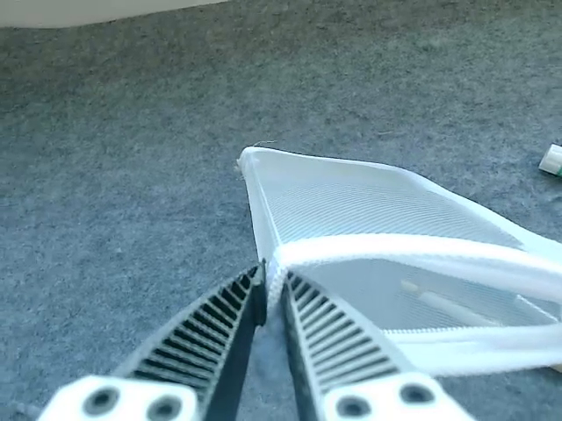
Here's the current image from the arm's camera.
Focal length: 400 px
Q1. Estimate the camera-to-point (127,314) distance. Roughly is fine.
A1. 305 millimetres

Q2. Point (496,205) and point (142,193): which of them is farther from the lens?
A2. Point (142,193)

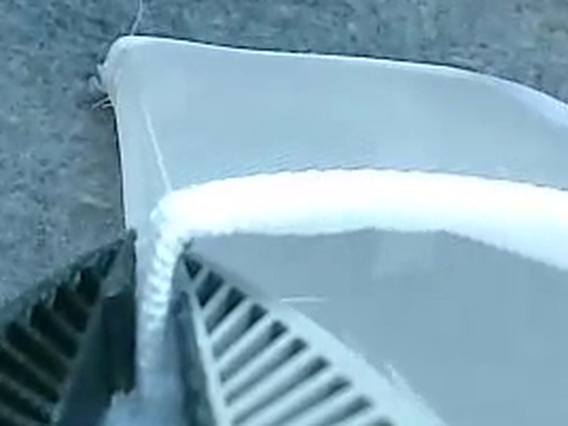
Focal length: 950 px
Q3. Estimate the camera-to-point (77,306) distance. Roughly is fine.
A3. 118 millimetres

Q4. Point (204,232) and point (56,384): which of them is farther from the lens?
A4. Point (204,232)

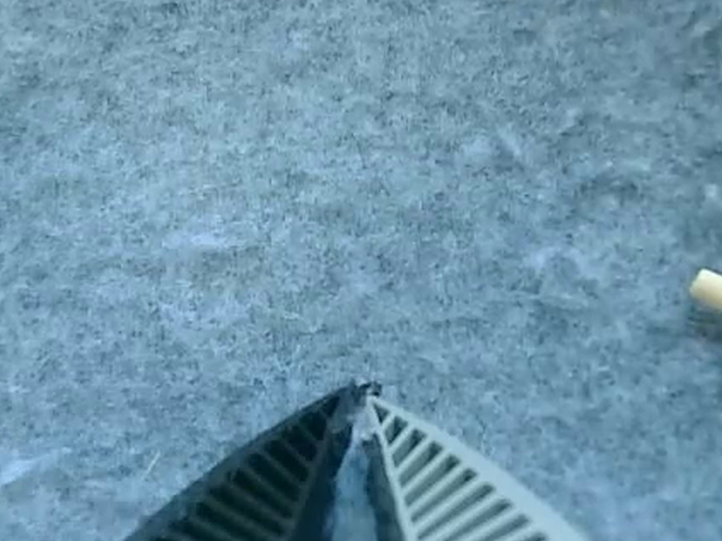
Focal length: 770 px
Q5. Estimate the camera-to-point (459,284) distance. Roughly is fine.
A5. 152 millimetres

